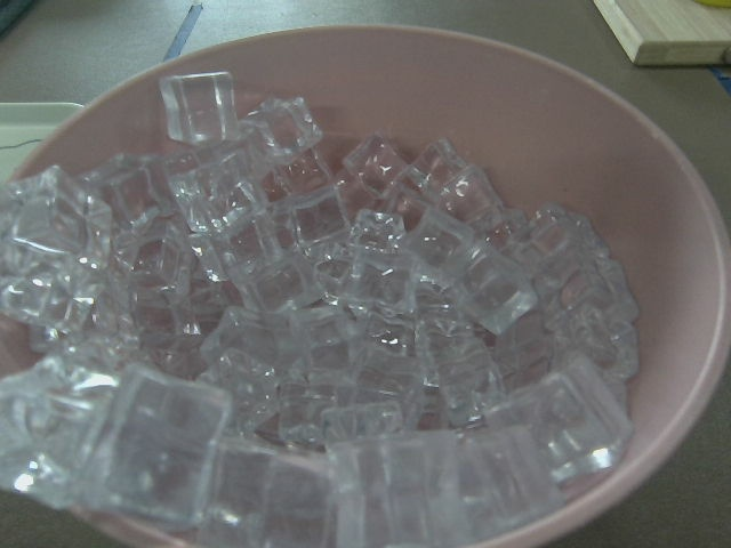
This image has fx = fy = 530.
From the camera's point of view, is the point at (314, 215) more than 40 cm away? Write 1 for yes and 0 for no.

0

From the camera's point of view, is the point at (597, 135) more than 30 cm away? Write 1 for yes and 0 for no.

0

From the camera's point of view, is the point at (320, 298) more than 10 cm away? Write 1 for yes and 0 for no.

1

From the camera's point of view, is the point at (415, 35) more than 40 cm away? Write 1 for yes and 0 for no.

0

